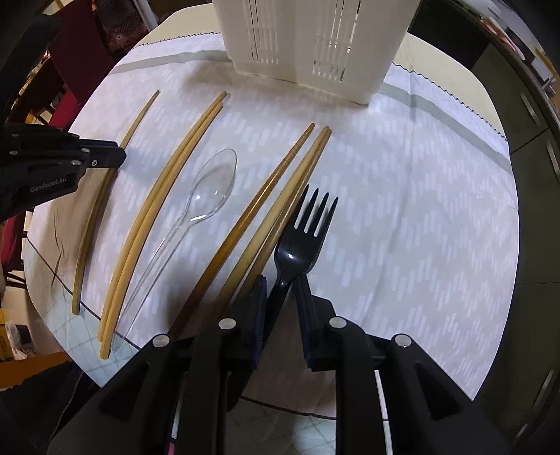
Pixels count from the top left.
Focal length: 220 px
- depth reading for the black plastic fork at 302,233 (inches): 5
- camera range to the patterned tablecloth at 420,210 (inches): 5
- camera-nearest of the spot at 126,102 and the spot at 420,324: spot at 420,324
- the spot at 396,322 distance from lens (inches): 5
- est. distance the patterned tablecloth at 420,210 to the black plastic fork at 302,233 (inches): 4
